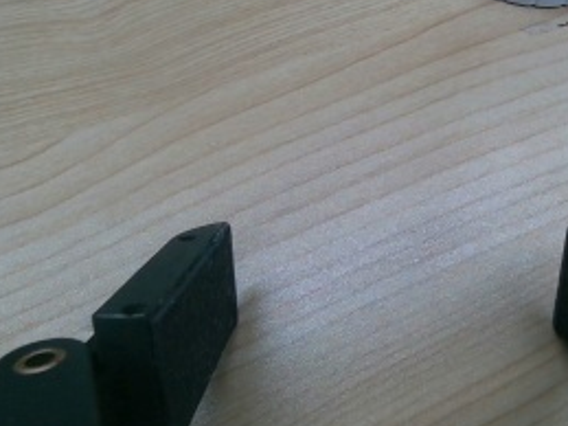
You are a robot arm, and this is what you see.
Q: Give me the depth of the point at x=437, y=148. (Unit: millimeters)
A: 127
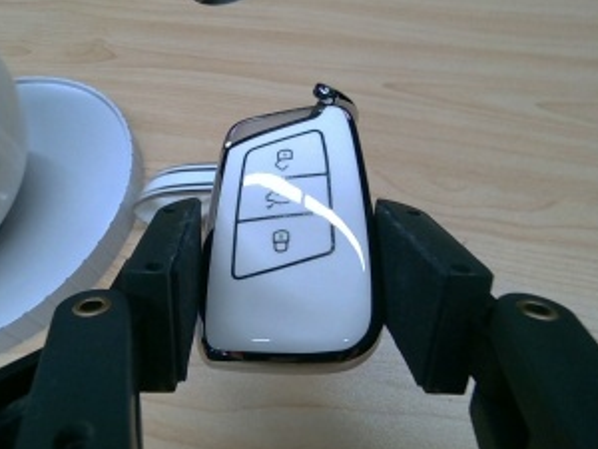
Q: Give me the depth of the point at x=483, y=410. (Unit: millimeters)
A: 72
